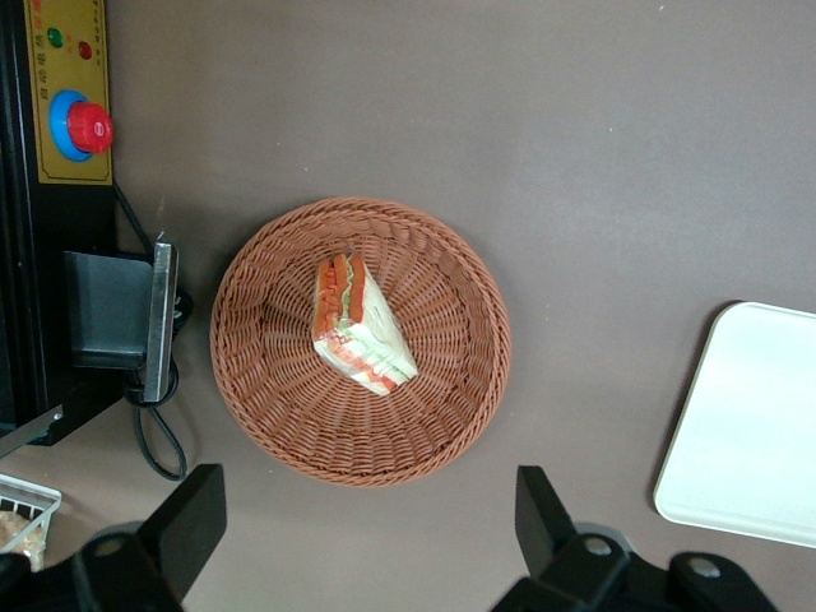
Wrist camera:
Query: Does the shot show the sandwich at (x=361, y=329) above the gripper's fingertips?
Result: yes
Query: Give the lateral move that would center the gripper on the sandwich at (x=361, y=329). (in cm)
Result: left: 2.6 centimetres
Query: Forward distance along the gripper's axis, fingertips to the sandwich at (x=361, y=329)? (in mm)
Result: 233 millimetres
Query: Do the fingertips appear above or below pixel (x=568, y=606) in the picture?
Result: above
